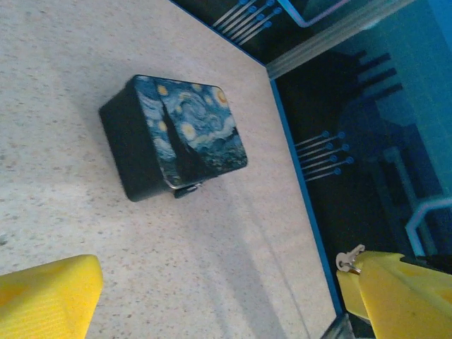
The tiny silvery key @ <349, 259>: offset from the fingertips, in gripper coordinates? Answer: 8.8 cm right, 7.7 cm down, 8.3 cm forward.
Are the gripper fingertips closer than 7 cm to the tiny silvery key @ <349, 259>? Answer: No.
